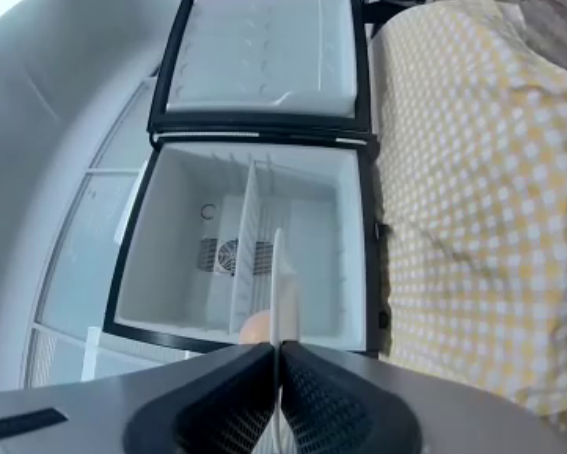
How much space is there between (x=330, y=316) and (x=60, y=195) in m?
1.981

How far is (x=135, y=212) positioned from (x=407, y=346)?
20.25 inches

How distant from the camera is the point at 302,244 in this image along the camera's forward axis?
2.020 ft

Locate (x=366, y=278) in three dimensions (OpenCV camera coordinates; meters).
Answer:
(0.138, 0.086, 0.378)

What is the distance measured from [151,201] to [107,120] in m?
1.949

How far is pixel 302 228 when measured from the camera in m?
0.631

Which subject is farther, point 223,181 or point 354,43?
point 223,181

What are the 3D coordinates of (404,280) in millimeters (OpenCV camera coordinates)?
(179, 79, 327)

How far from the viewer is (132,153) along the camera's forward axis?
4.971ft

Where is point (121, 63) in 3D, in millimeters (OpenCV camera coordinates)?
(-1829, -1869, 2073)

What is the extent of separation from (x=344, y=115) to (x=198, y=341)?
1.568ft

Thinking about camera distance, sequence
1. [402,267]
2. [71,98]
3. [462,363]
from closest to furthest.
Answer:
1. [462,363]
2. [402,267]
3. [71,98]

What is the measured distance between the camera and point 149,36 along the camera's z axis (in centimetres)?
228.6

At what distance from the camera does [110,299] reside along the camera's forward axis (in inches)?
14.03

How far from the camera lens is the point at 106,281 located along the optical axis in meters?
1.122

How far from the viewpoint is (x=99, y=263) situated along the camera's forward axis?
116.5cm

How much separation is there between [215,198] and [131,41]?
11.019 ft

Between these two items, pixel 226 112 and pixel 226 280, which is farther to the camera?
pixel 226 280

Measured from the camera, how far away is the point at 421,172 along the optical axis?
0.298 metres

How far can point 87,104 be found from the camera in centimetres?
179.3

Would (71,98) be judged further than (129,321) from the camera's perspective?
Yes

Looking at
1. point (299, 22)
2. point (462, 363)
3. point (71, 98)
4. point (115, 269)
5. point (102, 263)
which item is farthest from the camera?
point (71, 98)

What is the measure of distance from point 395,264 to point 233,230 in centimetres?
41.2
